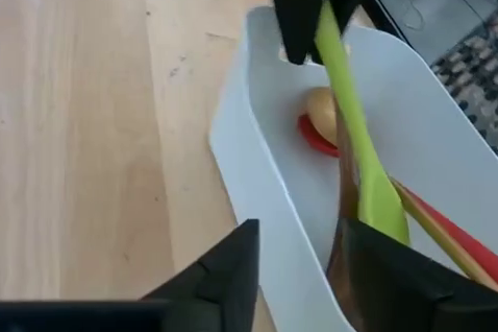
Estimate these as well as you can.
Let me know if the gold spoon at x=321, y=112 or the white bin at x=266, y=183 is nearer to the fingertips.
white bin
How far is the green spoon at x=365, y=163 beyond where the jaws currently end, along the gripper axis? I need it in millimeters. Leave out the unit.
57
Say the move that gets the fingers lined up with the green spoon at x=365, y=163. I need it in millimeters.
36 to the right, 5 up
